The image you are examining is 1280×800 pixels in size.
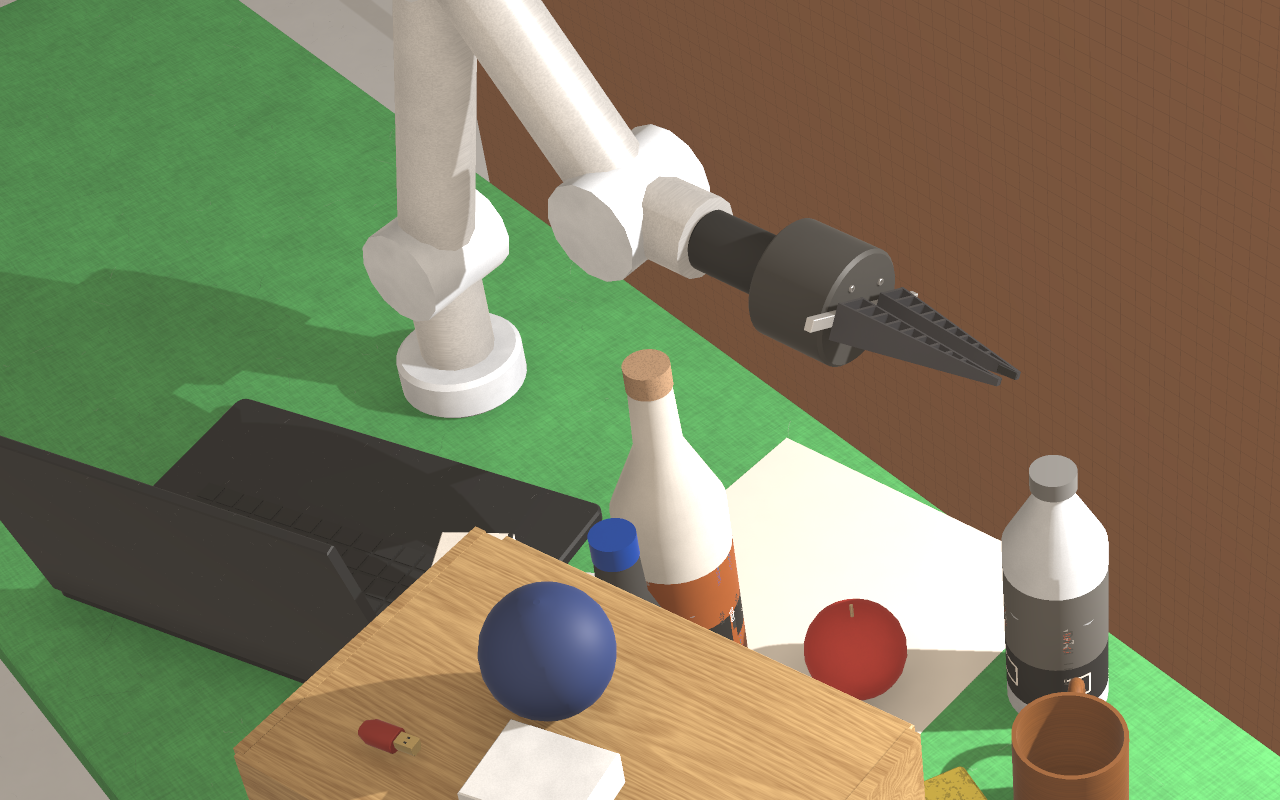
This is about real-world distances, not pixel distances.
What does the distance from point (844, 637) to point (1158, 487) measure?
665 millimetres

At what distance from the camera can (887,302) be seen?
62.01 inches

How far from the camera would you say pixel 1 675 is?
2690mm

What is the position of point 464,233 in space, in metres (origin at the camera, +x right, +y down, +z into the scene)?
(-0.134, -0.127, 1.836)

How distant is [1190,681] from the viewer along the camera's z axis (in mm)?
2281

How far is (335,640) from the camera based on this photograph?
1.613m

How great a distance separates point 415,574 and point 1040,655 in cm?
47.8

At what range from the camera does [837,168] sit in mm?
2369

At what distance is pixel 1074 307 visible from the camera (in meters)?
2.146

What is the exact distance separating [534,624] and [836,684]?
436 mm

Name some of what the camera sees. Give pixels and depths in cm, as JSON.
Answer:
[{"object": "mug", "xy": [1070, 748], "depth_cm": 153.6}, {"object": "plug", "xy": [388, 737], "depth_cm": 125.5}]

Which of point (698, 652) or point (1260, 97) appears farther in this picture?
point (1260, 97)

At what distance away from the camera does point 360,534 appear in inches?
71.42

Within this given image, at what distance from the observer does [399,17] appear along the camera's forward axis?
5.506 ft

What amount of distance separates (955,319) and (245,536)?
977 mm

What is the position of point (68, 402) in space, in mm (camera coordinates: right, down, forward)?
(-478, 2, 2005)

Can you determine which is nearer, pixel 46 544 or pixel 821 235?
pixel 821 235

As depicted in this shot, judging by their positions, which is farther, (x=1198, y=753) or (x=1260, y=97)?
(x=1260, y=97)
